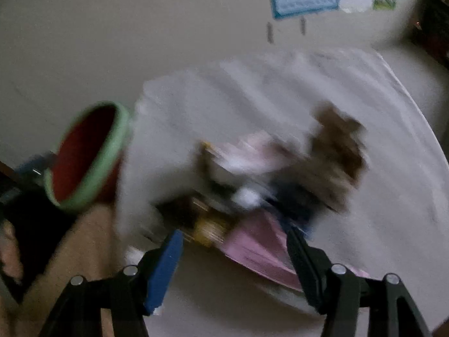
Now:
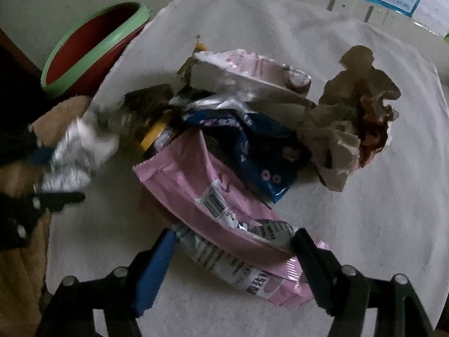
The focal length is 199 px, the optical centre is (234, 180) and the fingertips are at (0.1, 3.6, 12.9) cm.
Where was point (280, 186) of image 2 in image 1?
[306, 227]
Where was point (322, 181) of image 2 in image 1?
[333, 211]
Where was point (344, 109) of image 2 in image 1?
[328, 154]
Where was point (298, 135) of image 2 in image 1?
[304, 187]
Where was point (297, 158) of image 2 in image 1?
[309, 201]
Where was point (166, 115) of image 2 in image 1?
[204, 212]
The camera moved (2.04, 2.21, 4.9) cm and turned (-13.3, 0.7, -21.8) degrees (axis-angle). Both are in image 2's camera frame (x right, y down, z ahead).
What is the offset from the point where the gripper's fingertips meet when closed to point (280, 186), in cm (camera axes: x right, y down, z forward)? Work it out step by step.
Same point in image 1: (306, 227)
Lens distortion: too large to triangulate
Estimated depth ≈ 14.8 cm
Right of the camera = (x − centre x) × depth ÷ focal length = (280 − 234) × 14.8 ÷ 199 = 3.4 cm
Down from the camera = (y − centre y) × depth ÷ focal length = (186 − 180) × 14.8 ÷ 199 = 0.4 cm
From the fingertips = (right, down, depth) − fingertips = (3.4, 0.4, 14.8) − (0.1, 3.6, 12.9) = (3.3, -3.2, 1.9) cm
Between the fingers? no
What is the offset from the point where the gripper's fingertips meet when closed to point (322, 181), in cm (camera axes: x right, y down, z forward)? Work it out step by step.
Same point in image 1: (333, 211)
Lens distortion: too large to triangulate
Estimated depth ≈ 13.7 cm
Right of the camera ≈ 6.5 cm
Down from the camera ≈ 0.0 cm
From the fingertips = (right, down, depth) − fingertips = (6.5, 0.0, 13.7) − (0.1, 3.6, 12.9) = (6.4, -3.6, 0.8) cm
Between the fingers? no
